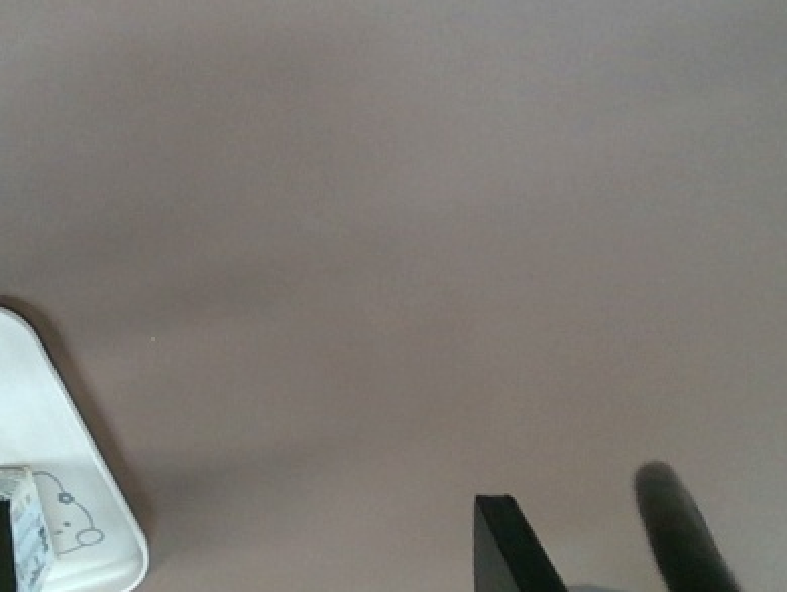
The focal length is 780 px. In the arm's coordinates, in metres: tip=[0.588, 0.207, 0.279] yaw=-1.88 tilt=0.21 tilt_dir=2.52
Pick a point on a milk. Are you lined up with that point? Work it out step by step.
Milk: pixel (33, 516)
Spot straight below the gripper: (302, 175)
Error right in the image ≈ -0.171 m
Error up in the image ≈ -0.214 m
Image right, in the arm's axes = (cos(yaw), sin(yaw)) = (cos(-1.88), sin(-1.88)) = (-0.304, -0.953)
Image up, in the arm's axes = (-sin(yaw), cos(yaw)) = (0.953, -0.304)
Move = error right × image right + error up × image up = -0.171 × (-0.304, -0.953) + (-0.214) × (0.953, -0.304) = (-0.152, 0.228) m
Target = tip + move = (0.588, 0.207) + (-0.152, 0.228) = (0.436, 0.435) m
Distance to move = √((-0.152)² + 0.228²) = 0.274 m
Lined up (within 0.02 m)? 0.274 ≥ 0.02, so no
